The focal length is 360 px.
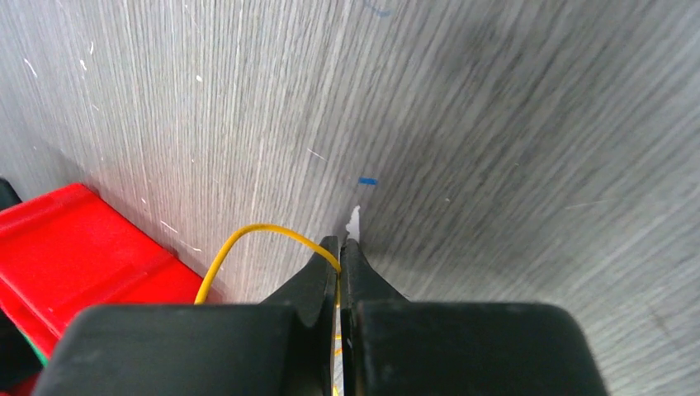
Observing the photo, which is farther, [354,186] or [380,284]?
[354,186]

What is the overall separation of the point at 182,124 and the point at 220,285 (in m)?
0.11

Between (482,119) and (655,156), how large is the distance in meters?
0.04

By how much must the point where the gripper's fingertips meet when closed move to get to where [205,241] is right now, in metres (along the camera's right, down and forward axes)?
(-0.080, 0.005, 0.062)

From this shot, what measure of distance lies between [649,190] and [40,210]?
32.5 cm

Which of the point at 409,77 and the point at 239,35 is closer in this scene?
the point at 409,77

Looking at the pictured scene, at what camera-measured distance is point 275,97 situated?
0.423ft

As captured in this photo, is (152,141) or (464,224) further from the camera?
(152,141)

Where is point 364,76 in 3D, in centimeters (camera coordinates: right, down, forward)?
(0.6, -3.8, 10.7)

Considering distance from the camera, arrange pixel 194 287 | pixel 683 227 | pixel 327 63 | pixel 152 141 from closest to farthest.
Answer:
1. pixel 683 227
2. pixel 327 63
3. pixel 152 141
4. pixel 194 287

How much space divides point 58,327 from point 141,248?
0.219 ft

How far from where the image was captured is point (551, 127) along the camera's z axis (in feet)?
0.29

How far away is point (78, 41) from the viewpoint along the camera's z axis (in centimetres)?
17.7

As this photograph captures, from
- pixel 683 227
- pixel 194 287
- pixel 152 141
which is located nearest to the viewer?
pixel 683 227

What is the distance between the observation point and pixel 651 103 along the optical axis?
75 mm

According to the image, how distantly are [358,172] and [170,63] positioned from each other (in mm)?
95

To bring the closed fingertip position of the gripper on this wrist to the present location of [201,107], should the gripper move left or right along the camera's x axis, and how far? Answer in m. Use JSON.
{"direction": "left", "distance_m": 0.059}

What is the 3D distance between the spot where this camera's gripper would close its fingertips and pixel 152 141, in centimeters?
11.8

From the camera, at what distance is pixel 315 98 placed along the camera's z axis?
120 mm

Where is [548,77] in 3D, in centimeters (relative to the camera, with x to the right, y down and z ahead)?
(4.7, -2.9, 8.3)

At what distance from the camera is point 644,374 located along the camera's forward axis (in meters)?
0.11

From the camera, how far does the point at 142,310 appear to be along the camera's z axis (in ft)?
0.11

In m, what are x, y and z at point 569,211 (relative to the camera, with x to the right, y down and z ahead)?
(0.060, 0.002, 0.095)

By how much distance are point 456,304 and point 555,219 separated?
80 millimetres

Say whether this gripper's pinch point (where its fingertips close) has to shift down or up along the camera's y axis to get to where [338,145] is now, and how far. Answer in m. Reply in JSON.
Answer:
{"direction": "up", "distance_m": 0.038}

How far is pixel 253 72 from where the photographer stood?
0.13 metres

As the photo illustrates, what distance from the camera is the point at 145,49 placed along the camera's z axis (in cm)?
15.3
